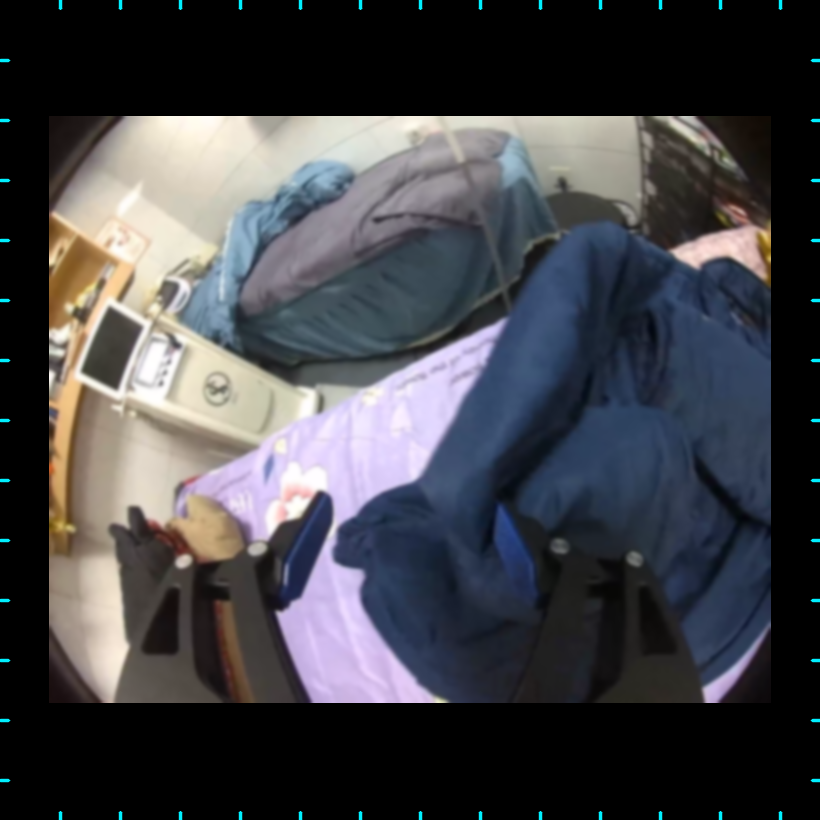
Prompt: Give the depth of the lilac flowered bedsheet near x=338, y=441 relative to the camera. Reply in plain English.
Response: Maybe 15.9 inches.

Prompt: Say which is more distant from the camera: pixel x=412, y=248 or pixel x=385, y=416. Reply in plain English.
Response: pixel x=412, y=248

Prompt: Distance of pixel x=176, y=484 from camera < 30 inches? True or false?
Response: false

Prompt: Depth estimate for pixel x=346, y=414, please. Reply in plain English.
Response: About 16.3 inches.

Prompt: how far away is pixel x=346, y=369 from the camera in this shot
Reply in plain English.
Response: Roughly 56.0 inches.

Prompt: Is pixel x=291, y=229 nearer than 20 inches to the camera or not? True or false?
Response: false

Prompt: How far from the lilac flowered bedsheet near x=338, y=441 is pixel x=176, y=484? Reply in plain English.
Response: About 62.2 inches apart.

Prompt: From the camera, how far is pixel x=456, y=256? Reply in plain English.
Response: 22.7 inches from the camera.

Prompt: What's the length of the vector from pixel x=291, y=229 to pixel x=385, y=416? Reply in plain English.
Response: That's roughly 46.8 inches.

